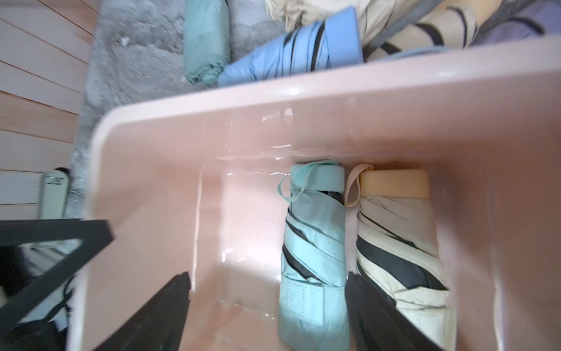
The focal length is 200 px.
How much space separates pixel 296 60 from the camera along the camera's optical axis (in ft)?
0.631

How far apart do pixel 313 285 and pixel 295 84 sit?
0.163 metres

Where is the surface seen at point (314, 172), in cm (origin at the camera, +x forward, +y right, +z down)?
(19.5, 4.5, -0.1)

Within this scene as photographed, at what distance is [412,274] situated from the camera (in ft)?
0.503

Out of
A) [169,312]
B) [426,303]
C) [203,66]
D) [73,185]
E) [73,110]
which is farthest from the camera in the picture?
[73,110]

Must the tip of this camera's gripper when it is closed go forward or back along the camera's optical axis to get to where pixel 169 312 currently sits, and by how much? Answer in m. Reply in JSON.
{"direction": "back", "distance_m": 0.019}

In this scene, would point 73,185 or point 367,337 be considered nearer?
point 367,337

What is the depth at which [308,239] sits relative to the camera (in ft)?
0.619

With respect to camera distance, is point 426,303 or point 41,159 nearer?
point 426,303

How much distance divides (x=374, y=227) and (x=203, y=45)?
0.288 m

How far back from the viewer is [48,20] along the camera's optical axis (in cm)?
39.7

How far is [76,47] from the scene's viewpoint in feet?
1.437

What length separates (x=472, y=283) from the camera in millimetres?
158

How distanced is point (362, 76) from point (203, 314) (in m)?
0.276

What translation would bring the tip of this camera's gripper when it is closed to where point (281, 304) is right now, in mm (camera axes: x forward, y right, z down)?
(105, 12, 74)

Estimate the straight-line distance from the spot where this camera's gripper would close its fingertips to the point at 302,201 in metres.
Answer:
0.110

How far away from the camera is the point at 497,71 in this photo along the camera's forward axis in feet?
0.243

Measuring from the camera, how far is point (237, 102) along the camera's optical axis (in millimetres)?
113

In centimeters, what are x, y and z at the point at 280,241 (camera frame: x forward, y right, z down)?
(23.9, 1.3, 7.7)

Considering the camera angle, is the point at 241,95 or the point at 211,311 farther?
the point at 211,311

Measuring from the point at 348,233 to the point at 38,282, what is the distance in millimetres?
221

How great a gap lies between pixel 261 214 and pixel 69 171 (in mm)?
454

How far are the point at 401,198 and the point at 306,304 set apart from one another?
12.4cm

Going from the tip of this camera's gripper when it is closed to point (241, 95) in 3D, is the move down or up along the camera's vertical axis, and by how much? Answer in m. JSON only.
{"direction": "up", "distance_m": 0.092}

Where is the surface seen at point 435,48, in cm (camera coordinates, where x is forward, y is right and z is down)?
(15.2, 13.0, -9.0)

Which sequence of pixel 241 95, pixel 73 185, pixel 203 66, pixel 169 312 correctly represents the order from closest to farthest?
pixel 169 312, pixel 241 95, pixel 203 66, pixel 73 185

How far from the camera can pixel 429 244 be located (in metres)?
0.157
